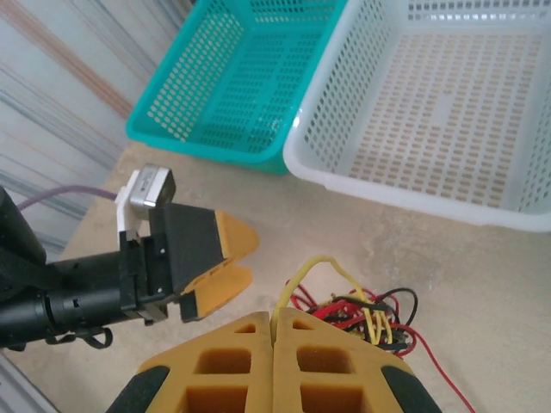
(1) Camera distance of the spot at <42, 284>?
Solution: 23.2 cm or so.
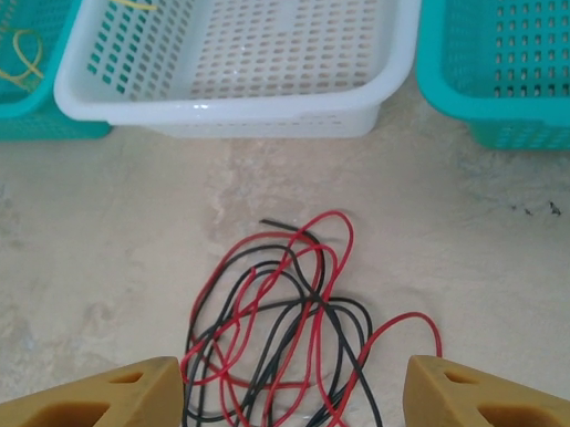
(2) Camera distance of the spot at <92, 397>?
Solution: 7.3 cm or so.
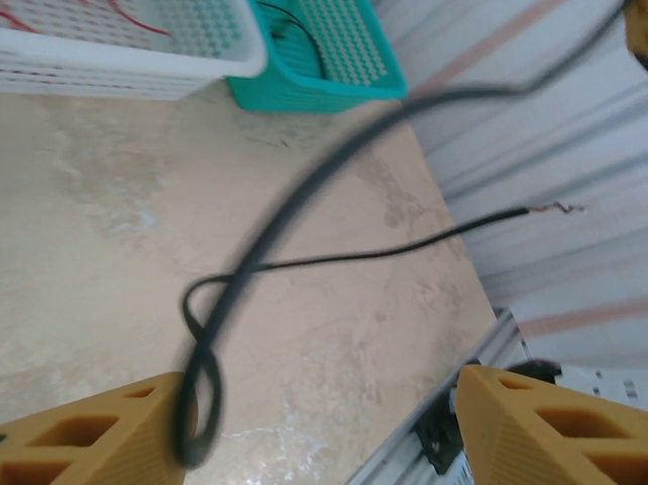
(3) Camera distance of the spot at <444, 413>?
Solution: 51.9 cm or so.
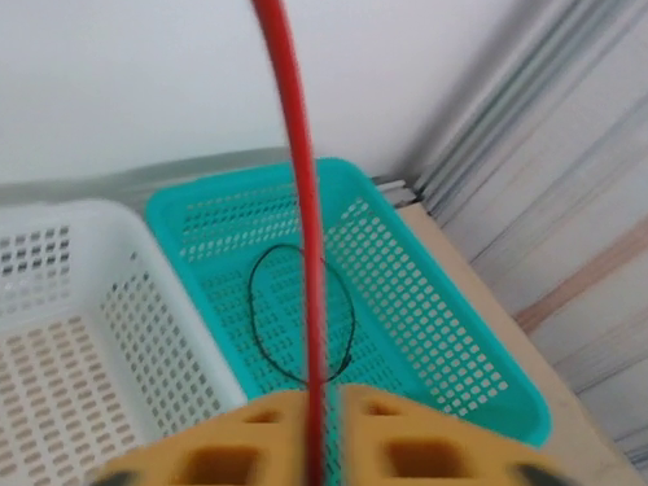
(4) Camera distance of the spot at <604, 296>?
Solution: 67.7 cm or so.
